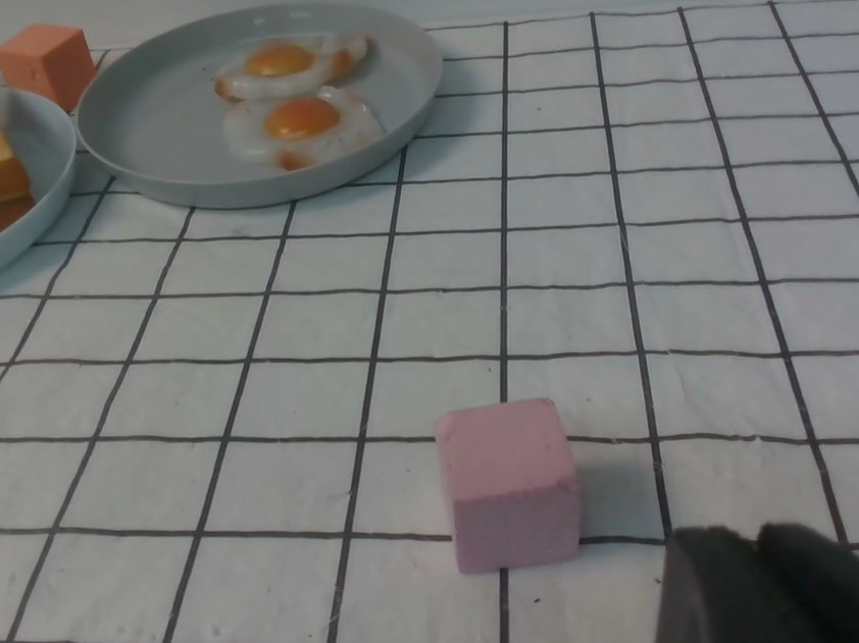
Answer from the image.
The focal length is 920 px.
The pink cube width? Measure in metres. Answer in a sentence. From the image, the width of the pink cube is estimated at 0.04 meters.
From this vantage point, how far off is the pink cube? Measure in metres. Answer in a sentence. Measured from the camera, the pink cube is 0.25 meters away.
